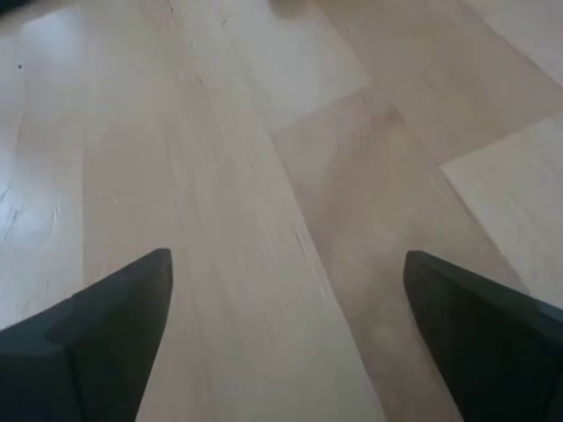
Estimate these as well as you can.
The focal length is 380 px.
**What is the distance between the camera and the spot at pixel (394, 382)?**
It's about 102 mm away.

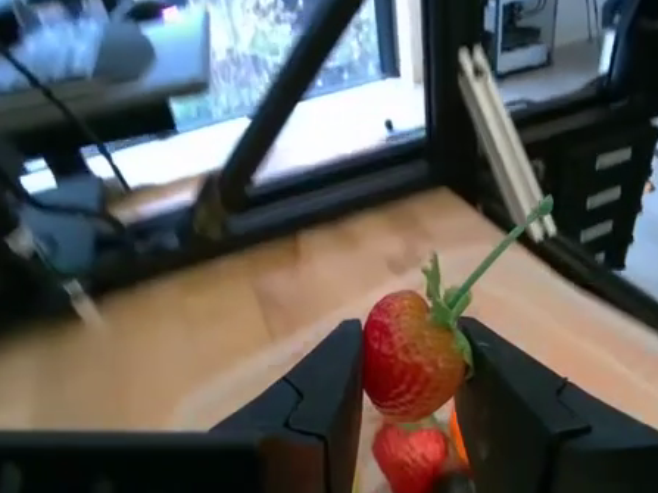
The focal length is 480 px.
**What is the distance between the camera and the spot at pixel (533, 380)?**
It's about 71 mm away.

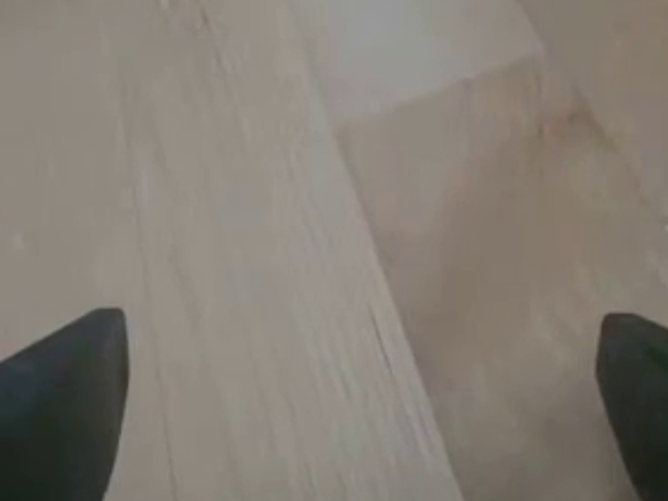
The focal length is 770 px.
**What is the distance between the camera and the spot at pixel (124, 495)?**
It's about 133 mm away.

